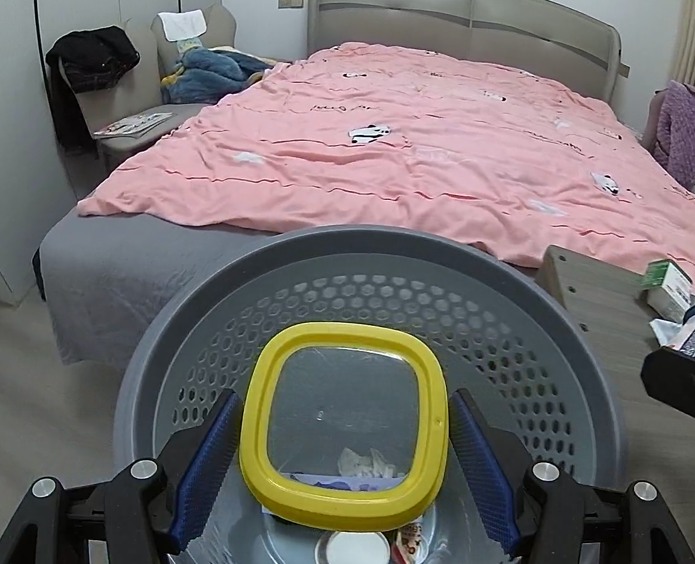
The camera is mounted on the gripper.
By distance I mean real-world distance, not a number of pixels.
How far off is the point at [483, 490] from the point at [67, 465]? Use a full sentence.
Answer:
Measured point to point, the point at [67, 465] and the point at [483, 490] are 40.1 inches apart.
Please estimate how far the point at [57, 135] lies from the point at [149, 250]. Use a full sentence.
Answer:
The actual distance between the point at [57, 135] and the point at [149, 250] is close to 46.3 inches.
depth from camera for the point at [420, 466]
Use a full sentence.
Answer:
By my estimate, the point at [420, 466] is 3.6 inches from the camera.
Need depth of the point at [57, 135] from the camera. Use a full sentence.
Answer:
The camera sees the point at [57, 135] at a depth of 41.6 inches.
